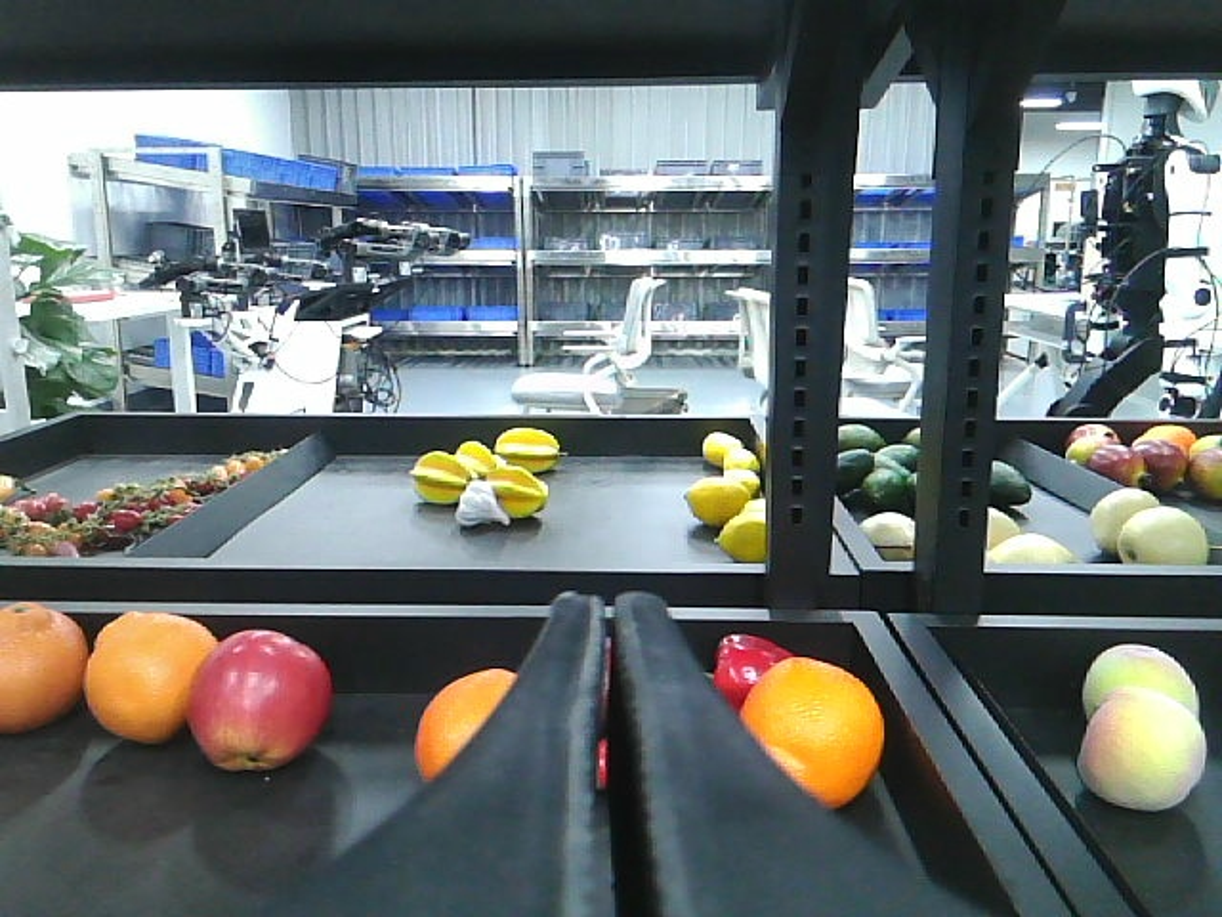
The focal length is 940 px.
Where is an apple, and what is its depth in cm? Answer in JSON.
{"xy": [260, 688], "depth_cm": 64.4}
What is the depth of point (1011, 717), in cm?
74.0
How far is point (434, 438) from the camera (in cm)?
155.0
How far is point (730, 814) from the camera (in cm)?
7.1
